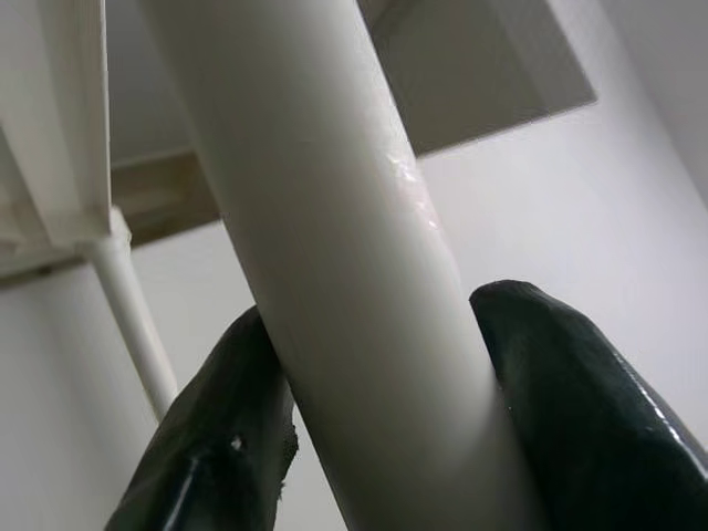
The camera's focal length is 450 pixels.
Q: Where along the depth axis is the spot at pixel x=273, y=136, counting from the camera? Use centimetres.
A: 6.4
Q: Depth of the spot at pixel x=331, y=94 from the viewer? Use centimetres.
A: 6.4
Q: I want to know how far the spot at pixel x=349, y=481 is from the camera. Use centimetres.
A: 7.0
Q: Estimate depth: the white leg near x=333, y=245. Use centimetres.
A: 6.4
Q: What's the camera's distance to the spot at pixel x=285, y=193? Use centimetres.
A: 6.4
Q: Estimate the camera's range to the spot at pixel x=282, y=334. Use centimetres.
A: 7.0
